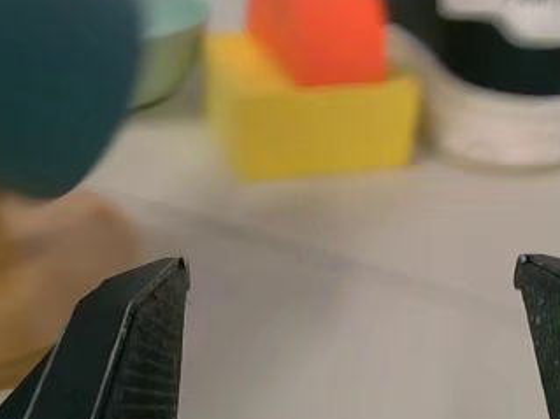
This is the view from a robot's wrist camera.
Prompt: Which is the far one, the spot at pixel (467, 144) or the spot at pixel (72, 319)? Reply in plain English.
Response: Between the spot at pixel (72, 319) and the spot at pixel (467, 144), the one that lies farther from the camera is the spot at pixel (467, 144).

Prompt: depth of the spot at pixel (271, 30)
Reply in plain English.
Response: The photo places the spot at pixel (271, 30) at a depth of 38.6 centimetres.

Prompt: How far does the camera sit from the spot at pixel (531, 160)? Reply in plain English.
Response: From the viewpoint of this photo, the spot at pixel (531, 160) is 38.4 centimetres away.

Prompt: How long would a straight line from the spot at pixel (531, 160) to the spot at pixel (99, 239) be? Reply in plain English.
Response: In the real scene, the spot at pixel (531, 160) and the spot at pixel (99, 239) are separated by 23.6 centimetres, point to point.

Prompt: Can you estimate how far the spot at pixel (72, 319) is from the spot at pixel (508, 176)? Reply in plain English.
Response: Taking depth into account, the spot at pixel (508, 176) and the spot at pixel (72, 319) are 37.2 centimetres apart.

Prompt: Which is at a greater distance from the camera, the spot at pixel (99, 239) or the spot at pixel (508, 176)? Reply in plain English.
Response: Given the spot at pixel (99, 239) and the spot at pixel (508, 176), the farther one from the lens is the spot at pixel (508, 176).

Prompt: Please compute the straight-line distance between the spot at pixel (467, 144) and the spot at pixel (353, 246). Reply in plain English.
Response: A string stretched from the spot at pixel (467, 144) to the spot at pixel (353, 246) would measure 9.6 centimetres.

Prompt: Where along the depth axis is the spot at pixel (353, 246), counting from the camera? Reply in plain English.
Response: The spot at pixel (353, 246) is at a depth of 34.1 centimetres.

